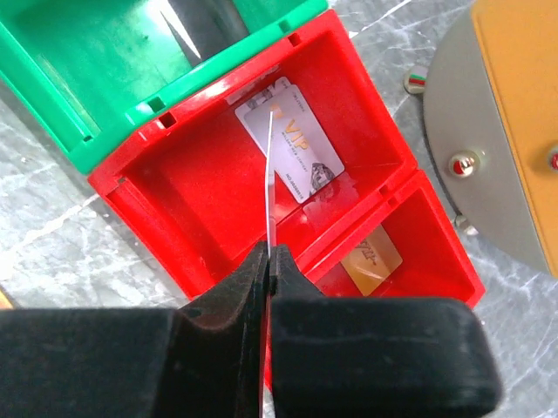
<question>What would the grey-silver card at column 293, row 153 measure tip to tip?</question>
<answer>85 mm.</answer>
<question>Width across the grey-silver card at column 293, row 153, please.</question>
<answer>50 mm.</answer>
<question>need distance the gold-orange card at column 370, row 259 to the grey-silver card at column 293, row 153</question>
<answer>121 mm.</answer>
